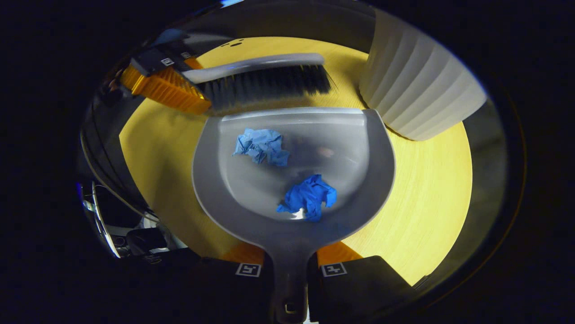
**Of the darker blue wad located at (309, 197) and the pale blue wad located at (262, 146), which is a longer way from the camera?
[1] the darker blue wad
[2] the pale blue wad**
[2]

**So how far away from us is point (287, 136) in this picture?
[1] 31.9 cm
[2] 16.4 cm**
[2]

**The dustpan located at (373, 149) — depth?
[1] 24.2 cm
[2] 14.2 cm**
[2]

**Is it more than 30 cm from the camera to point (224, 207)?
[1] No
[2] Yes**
[1]

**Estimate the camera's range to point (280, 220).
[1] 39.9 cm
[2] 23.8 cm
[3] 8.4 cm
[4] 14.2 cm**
[4]

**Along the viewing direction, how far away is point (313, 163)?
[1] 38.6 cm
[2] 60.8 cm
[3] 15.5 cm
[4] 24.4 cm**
[3]

